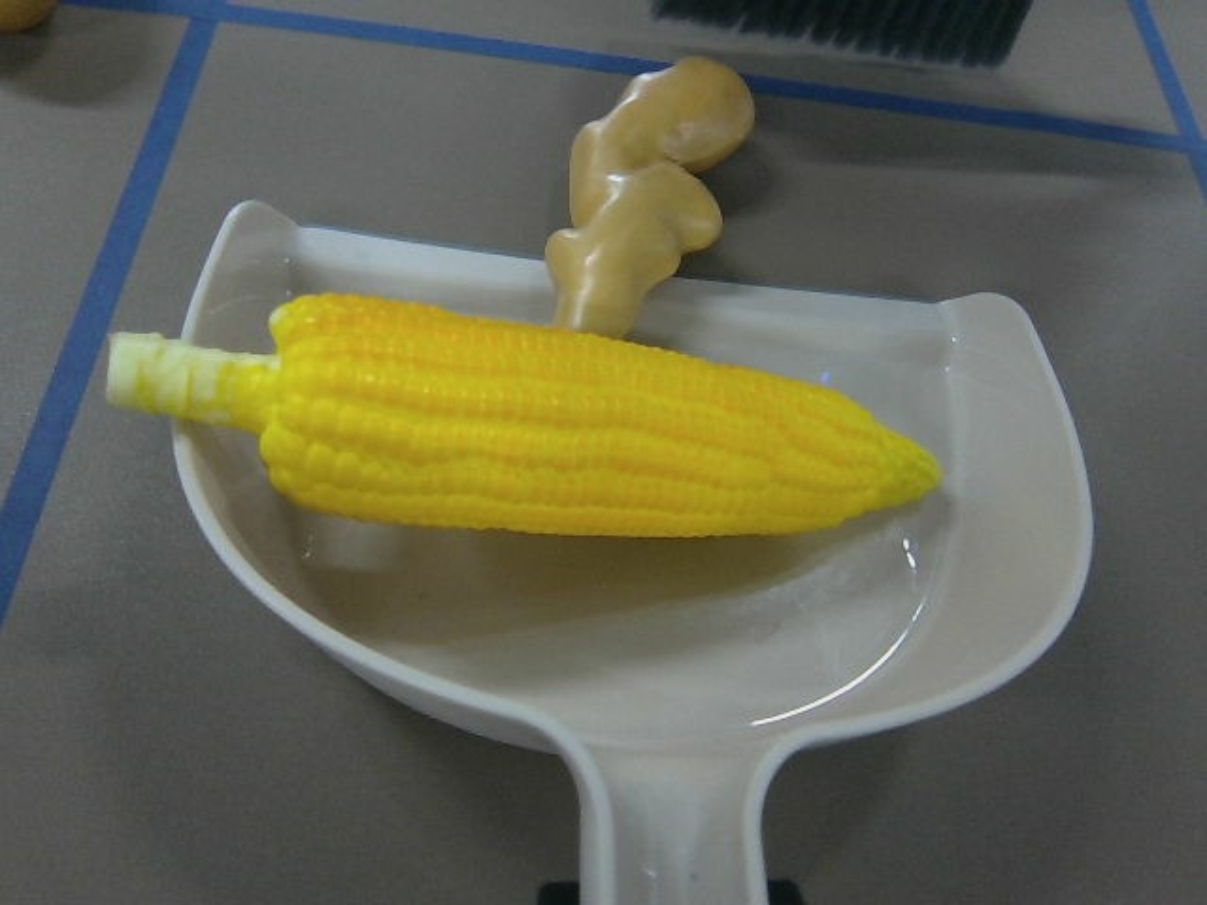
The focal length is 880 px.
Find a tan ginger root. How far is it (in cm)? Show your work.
Position in the image: (644, 212)
Edge pixels: (570, 173), (722, 219)
Span in the image = √((722 − 570)² + (219 − 173)²) = 159 px
Physical span ≈ 5.1 cm
Distance = focal length × physical span / span in the image = 880 × 5.1 / 159 = 28.2 cm
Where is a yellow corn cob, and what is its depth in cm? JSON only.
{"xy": [408, 413], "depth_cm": 18.0}
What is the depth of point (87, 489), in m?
0.233
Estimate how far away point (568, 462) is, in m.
0.192
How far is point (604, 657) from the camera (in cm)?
22.8
